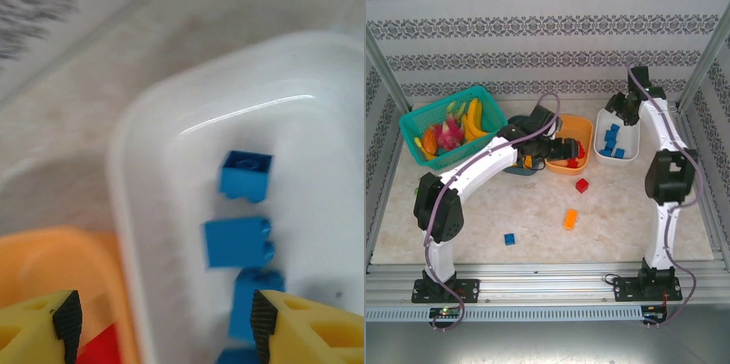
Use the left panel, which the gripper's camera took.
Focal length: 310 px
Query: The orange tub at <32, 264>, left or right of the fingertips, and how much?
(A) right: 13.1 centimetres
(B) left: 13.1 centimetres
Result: (B)
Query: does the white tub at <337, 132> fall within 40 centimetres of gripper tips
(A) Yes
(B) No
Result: (A)
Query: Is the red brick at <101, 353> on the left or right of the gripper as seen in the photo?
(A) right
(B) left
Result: (B)
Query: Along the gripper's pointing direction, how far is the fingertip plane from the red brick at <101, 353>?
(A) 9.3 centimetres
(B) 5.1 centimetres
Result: (A)
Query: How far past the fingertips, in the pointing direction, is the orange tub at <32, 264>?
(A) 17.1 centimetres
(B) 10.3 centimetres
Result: (A)
